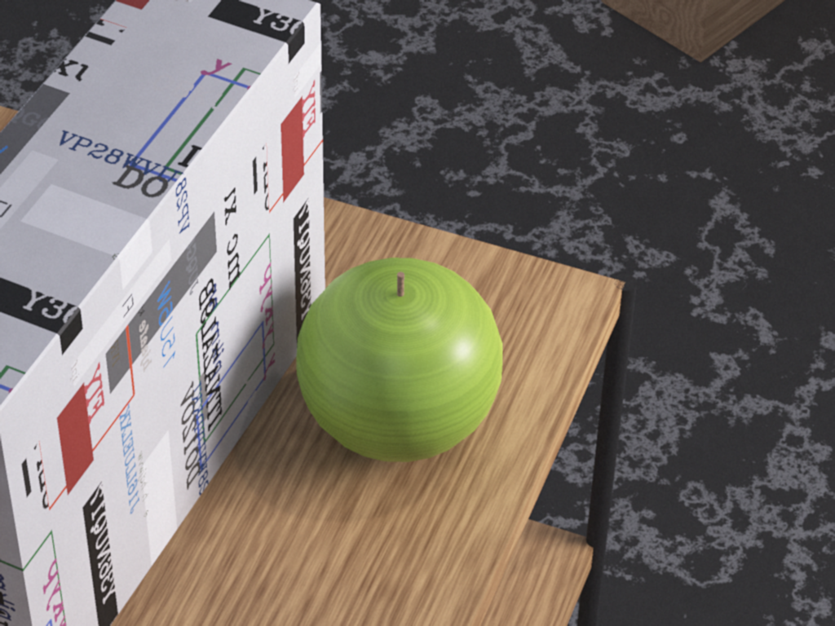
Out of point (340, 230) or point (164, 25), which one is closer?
point (164, 25)

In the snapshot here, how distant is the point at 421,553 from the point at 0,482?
0.632 ft

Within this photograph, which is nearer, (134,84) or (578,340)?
(134,84)

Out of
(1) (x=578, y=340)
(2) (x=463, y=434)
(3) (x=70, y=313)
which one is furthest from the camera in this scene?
(1) (x=578, y=340)

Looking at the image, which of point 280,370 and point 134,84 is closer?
point 134,84

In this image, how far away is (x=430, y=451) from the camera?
2.926 ft

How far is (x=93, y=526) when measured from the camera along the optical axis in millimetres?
821

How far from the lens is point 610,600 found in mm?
2192

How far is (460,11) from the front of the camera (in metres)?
2.730

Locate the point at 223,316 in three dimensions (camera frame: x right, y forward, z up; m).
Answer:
(-0.068, 0.867, -0.001)

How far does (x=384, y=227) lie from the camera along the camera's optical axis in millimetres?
1001

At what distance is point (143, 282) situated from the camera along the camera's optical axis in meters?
0.791

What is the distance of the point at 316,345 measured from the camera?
883 mm

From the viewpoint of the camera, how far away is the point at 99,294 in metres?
0.762

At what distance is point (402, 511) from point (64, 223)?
19.2cm

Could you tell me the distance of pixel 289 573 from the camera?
883mm

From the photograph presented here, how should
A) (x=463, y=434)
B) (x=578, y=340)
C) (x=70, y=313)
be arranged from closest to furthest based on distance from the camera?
1. (x=70, y=313)
2. (x=463, y=434)
3. (x=578, y=340)

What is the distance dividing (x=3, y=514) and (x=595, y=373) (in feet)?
5.375

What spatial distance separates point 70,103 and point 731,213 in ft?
5.782

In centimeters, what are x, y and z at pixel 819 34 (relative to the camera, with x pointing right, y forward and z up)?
(43.9, 271.3, 30.4)

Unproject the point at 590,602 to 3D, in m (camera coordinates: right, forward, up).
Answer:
(0.079, 1.131, -0.132)

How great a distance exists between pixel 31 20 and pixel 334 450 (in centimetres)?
186.5

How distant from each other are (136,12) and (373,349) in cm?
14.2
